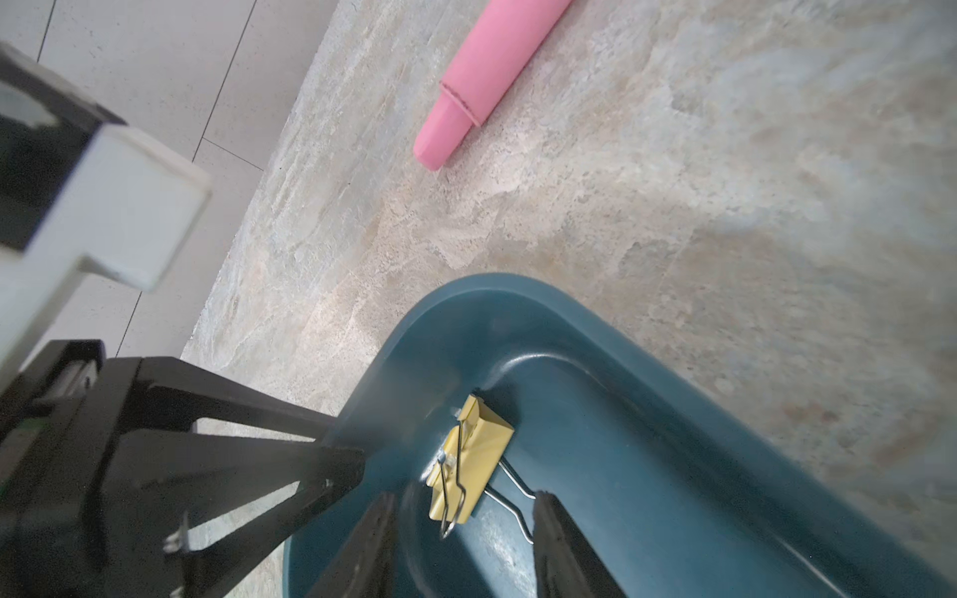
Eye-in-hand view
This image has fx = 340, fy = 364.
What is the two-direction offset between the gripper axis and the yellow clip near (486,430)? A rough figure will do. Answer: Right: 1 cm, down: 2 cm.
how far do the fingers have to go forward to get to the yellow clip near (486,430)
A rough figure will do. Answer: 5 cm.
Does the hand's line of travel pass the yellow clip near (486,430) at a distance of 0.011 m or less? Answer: No.
